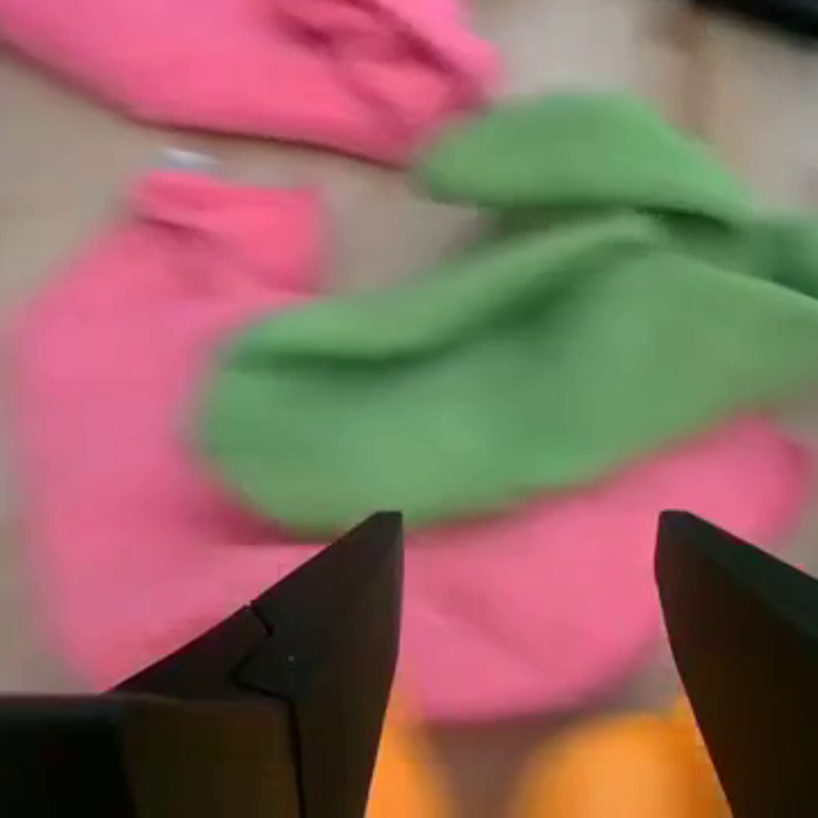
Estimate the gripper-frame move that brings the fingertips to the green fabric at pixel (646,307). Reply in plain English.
0.043m to the right, 0.005m up and 0.134m forward from the fingertips.
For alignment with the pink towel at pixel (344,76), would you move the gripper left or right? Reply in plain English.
I'm going with left.
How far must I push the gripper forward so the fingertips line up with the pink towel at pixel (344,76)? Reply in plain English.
0.238m in the pointing direction.
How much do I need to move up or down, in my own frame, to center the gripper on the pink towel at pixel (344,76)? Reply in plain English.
A correction of 0.079m up.
